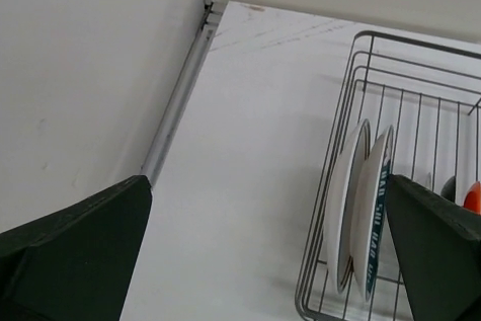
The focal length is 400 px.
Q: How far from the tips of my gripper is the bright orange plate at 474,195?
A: approx. 37.7 centimetres
